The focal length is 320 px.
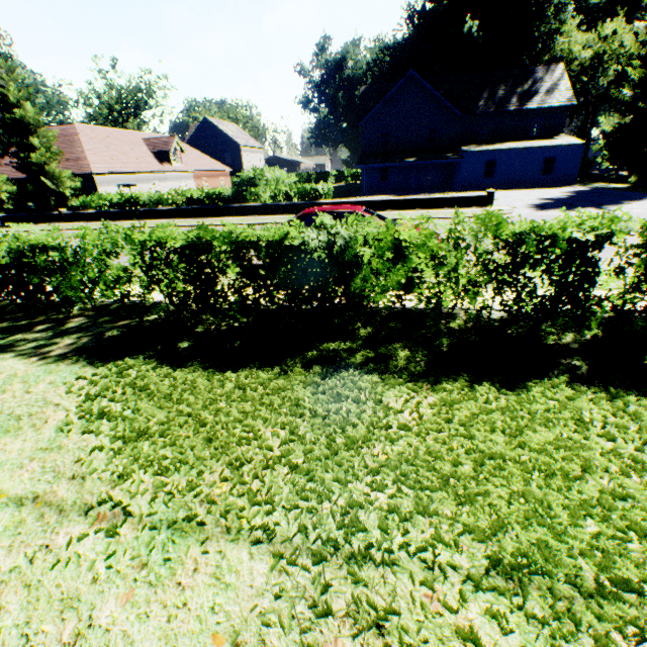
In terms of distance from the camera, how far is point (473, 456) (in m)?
3.09

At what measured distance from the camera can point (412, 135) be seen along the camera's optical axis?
1380 inches

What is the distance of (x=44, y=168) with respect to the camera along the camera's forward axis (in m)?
24.6

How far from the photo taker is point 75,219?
80.3ft

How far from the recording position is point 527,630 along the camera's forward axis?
6.50 feet

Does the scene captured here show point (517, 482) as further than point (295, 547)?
Yes

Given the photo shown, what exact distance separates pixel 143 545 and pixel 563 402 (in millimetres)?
4422

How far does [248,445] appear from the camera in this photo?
11.3 ft

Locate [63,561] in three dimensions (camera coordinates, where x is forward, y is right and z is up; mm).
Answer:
(2496, -2009, -1837)

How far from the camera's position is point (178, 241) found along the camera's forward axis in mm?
5715

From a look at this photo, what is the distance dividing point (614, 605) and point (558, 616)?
1.11 feet

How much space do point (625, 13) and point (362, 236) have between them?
249 feet

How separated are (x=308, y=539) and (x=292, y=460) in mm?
804

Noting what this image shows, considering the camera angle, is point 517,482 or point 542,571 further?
point 517,482

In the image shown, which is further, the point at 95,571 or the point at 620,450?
the point at 620,450

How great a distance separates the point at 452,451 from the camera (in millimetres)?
3205

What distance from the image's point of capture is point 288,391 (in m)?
4.19

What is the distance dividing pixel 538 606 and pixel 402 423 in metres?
1.72

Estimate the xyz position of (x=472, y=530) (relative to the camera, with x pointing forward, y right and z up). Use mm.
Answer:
(2496, 1151, -1595)

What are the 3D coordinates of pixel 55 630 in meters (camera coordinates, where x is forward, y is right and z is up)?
(2.11, -1.75, -2.00)

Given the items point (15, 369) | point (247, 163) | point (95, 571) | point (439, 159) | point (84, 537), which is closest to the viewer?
point (95, 571)

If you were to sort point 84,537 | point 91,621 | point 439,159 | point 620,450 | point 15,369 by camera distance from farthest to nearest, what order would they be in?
1. point 439,159
2. point 15,369
3. point 620,450
4. point 84,537
5. point 91,621

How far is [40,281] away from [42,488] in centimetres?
541
